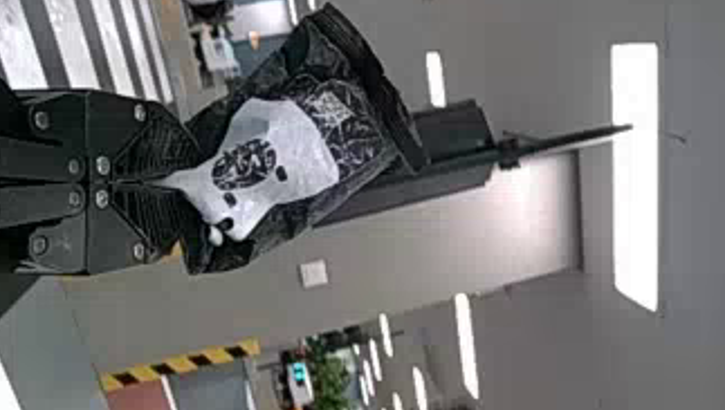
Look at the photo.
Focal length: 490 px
If you stretched a string from the spot at x=656, y=243 straight to the spot at x=371, y=3, how long would it be? -> Roughly 4.74 m.
What's nearer the camera in this picture, the spot at x=331, y=406 or the spot at x=254, y=10? -> The spot at x=331, y=406, I think.
Looking at this photo, is the spot at x=656, y=243 or the spot at x=290, y=328 farther from where the picture was taken? -> That would be the spot at x=290, y=328.
I'd like to know the distance between the spot at x=140, y=308 and the spot at x=290, y=328. -> It comes to 0.75 m.
Note to self: check how much farther the spot at x=371, y=3 is from the camera than the spot at x=140, y=308. -> Depth difference is 3.57 m.
Find the distance between the spot at x=7, y=57 and the camera. -> 2.12 m or so.
